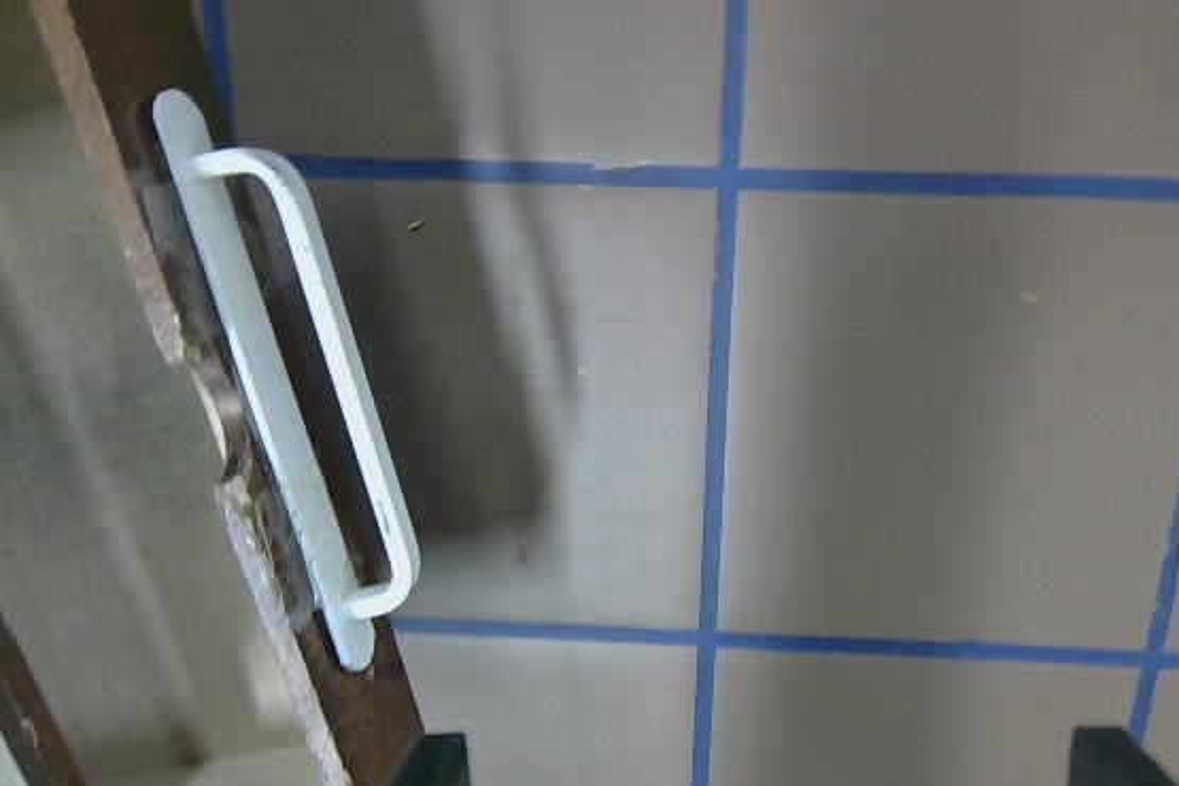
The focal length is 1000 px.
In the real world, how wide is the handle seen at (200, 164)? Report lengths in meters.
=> Around 0.038 m
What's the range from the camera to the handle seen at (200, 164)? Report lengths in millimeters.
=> Around 312 mm
